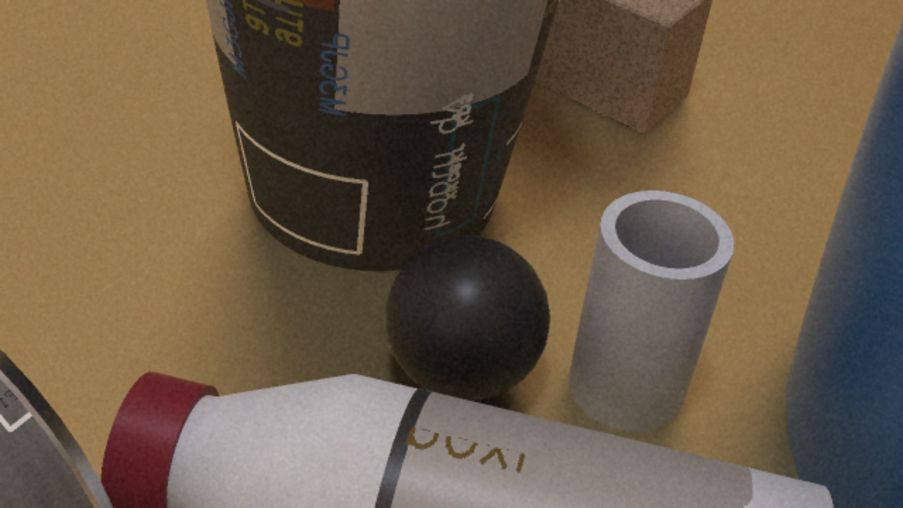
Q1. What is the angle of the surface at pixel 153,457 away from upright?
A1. 47 deg

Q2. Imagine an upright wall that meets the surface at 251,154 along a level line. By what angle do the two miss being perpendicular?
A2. 82 deg

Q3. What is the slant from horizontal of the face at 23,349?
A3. 0 deg

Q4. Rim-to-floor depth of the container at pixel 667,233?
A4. 47 millimetres

